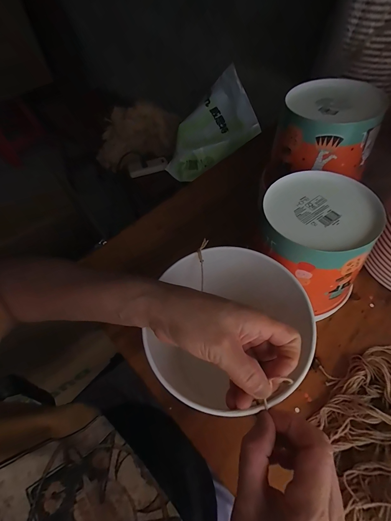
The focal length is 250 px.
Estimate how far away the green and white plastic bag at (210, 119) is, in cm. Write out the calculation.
Edges: (244, 89), (172, 177)
Actual size ≈ 38.1 cm
Size in pixels = sqrt((244 - 172)^2 + (177 - 89)^2) = 114 px
Depth = focal length * actual size / size in pixels = 250 * 38.1 / 114 = 83.6 cm
